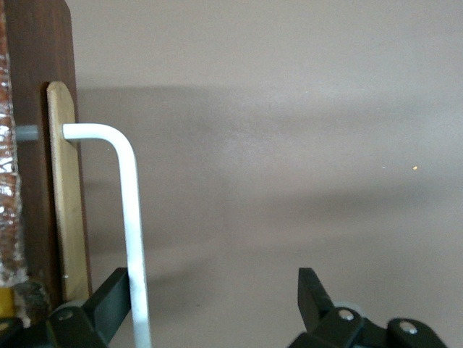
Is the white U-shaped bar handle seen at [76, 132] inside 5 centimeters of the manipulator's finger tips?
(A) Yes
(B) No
(B)
